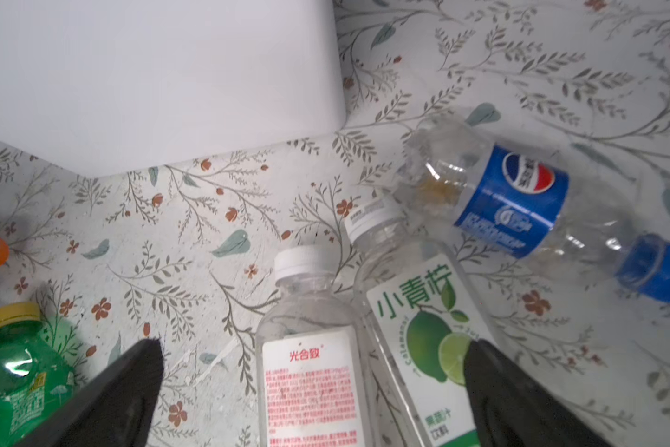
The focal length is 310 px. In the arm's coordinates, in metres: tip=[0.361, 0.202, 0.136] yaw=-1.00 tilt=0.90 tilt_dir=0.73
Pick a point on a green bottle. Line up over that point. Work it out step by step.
Green bottle: at (19, 385)
Where the gripper would land: (342, 342)
Gap right in the picture ≈ -0.233 m
Gap up in the picture ≈ -0.026 m
Picture right, in the arm's axes = (cos(yaw), sin(yaw)) = (cos(-1.00), sin(-1.00)) = (0.540, -0.841)
Picture up, in the arm's axes = (-sin(yaw), cos(yaw)) = (0.841, 0.540)
Move = gap right × picture right + gap up × picture up = -0.233 × (0.540, -0.841) + (-0.026) × (0.841, 0.540) = (-0.148, 0.182) m
Goal = tip + move = (0.361, 0.202) + (-0.148, 0.182) = (0.213, 0.384) m
Length of the move = √((-0.148)² + 0.182²) = 0.235 m
Lined up already (within 0.02 m)? 0.235 ≥ 0.02, so no
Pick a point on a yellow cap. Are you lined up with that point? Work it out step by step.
Yellow cap: at (19, 312)
Where the gripper would land: (342, 342)
Gap right in the picture ≈ -0.259 m
Gap up in the picture ≈ 0.020 m
Picture right, in the arm's axes = (cos(yaw), sin(yaw)) = (cos(-1.00), sin(-1.00)) = (0.540, -0.841)
Picture up, in the arm's axes = (-sin(yaw), cos(yaw)) = (0.841, 0.540)
Move = gap right × picture right + gap up × picture up = -0.259 × (0.540, -0.841) + 0.020 × (0.841, 0.540) = (-0.123, 0.229) m
Goal = tip + move = (0.361, 0.202) + (-0.123, 0.229) = (0.238, 0.431) m
Length of the move = √((-0.123)² + 0.229²) = 0.260 m
Lined up (within 0.02 m)? 0.260 ≥ 0.02, so no
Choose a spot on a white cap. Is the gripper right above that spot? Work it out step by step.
White cap: at (381, 211)
Where the gripper would land: (342, 342)
Gap right in the picture ≈ 0.028 m
Gap up in the picture ≈ 0.071 m
Picture right, in the arm's axes = (cos(yaw), sin(yaw)) = (cos(-1.00), sin(-1.00)) = (0.540, -0.841)
Picture up, in the arm's axes = (-sin(yaw), cos(yaw)) = (0.841, 0.540)
Move = gap right × picture right + gap up × picture up = 0.028 × (0.540, -0.841) + 0.071 × (0.841, 0.540) = (0.075, 0.015) m
Goal = tip + move = (0.361, 0.202) + (0.075, 0.015) = (0.436, 0.217) m
Length of the move = √(0.075² + 0.015²) = 0.076 m
Lined up (within 0.02 m)? 0.076 ≥ 0.02, so no
